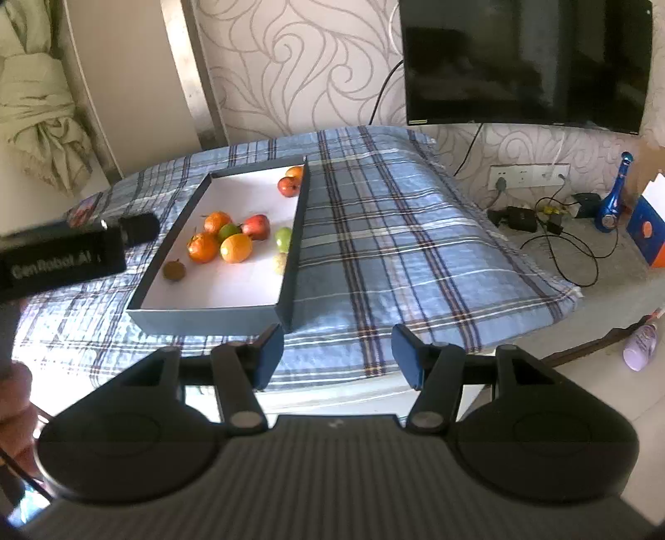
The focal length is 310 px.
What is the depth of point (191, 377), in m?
0.078
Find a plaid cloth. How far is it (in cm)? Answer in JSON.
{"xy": [395, 246], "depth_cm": 33.8}
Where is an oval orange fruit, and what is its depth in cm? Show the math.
Position in the image: (236, 248)
Edges: (221, 256), (251, 241)
Apparent size = sqrt((251 - 221)^2 + (256 - 241)^2) = 34 px
Actual size ≈ 3.9 cm
Depth = focal length * actual size / apparent size = 310 * 3.9 / 34 = 35.6 cm
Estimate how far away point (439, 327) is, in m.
0.252
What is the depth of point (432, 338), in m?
0.245
